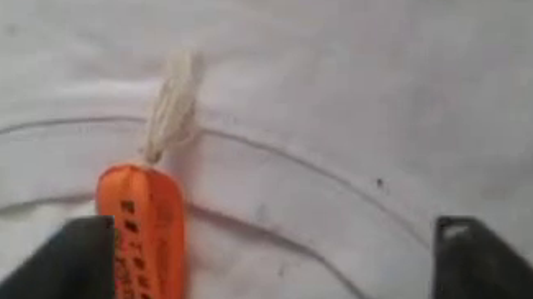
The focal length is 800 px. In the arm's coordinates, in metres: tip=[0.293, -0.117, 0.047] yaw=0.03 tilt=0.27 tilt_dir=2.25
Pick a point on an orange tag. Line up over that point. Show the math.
Orange tag: pixel (138, 196)
Going straight down, the gripper lands at: (322, 164)
Gap right in the picture ≈ -0.036 m
Gap up in the picture ≈ -0.003 m
Picture right, in the arm's axes = (cos(yaw), sin(yaw)) = (cos(0.03), sin(0.03)) = (1.000, 0.030)
Picture up, in the arm's axes = (-sin(yaw), cos(yaw)) = (-0.030, 1.000)
Move = gap right * picture right + gap up * picture up = -0.036 * (1.000, 0.030) + (-0.003) * (-0.030, 1.000) = (-0.036, -0.004) m
Goal = tip + move = (0.293, -0.117) + (-0.036, -0.004) = (0.257, -0.121) m
Length of the move = sqrt((-0.036)^2 + (-0.004)^2) = 0.036 m
Lined up already (within 0.02 m)? 0.036 >= 0.02, so no
